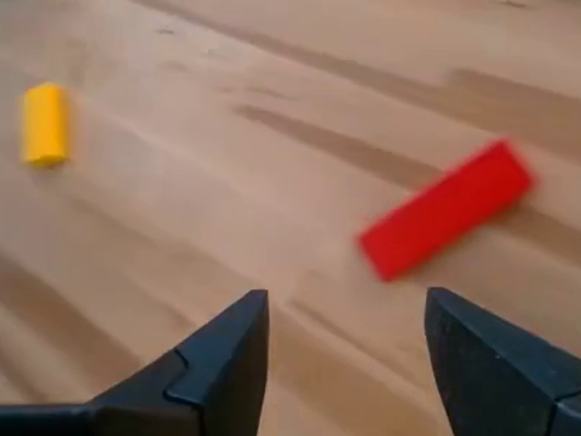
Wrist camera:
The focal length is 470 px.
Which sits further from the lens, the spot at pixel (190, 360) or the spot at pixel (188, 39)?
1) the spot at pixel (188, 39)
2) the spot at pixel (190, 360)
1
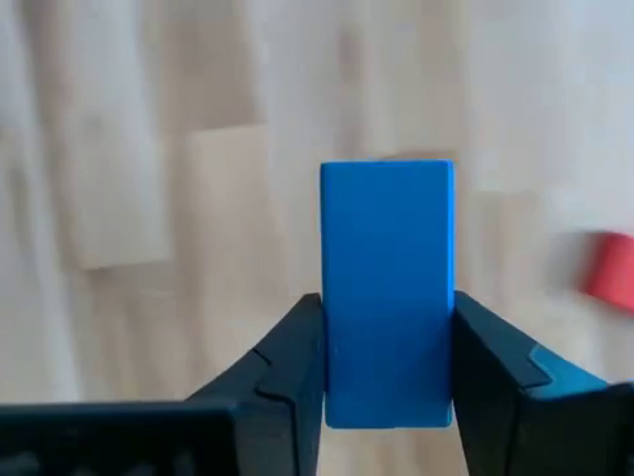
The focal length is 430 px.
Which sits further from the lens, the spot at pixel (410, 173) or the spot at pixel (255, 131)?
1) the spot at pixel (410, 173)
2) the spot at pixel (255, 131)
2
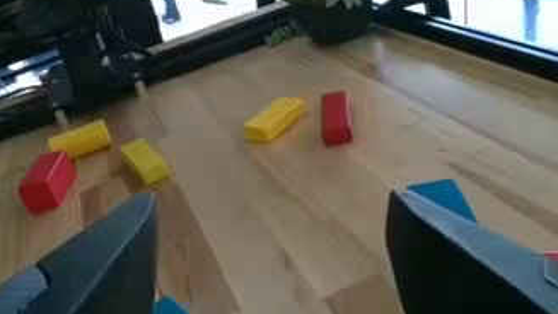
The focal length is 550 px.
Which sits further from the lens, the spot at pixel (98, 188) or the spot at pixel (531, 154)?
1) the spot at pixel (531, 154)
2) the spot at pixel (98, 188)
2
